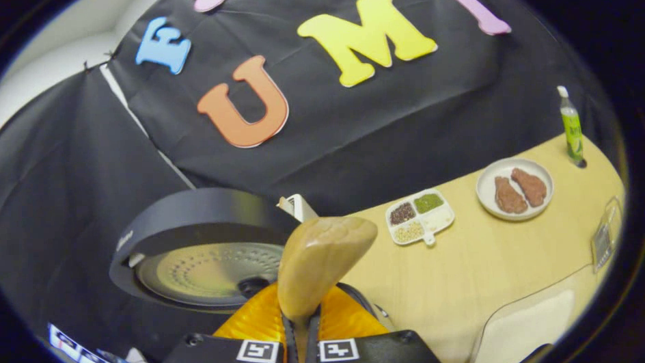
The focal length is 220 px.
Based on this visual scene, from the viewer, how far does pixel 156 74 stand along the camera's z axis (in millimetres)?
544

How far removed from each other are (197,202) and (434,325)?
16.05 inches

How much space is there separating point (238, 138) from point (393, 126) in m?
0.502

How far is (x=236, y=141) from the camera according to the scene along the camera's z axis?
69.4cm

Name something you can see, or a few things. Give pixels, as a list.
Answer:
- pale mat (520,340)
- raised lid (199,251)
- green tube (570,128)

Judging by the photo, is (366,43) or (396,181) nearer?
(366,43)

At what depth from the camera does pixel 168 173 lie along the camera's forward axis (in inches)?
28.68

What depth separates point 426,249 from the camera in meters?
0.425

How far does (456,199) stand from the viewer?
0.488 metres

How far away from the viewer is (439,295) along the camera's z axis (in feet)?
1.015

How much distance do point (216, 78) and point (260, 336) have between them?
0.773 metres

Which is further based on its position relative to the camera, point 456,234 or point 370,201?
point 370,201

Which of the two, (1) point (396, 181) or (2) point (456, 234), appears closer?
(2) point (456, 234)

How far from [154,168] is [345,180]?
0.766m

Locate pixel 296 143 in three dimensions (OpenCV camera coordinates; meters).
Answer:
(-0.082, -0.137, 0.689)

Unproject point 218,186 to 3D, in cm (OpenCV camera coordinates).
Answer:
(-39.2, 1.7, 76.6)

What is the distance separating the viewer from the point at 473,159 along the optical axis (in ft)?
1.984

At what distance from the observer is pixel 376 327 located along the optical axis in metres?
0.080
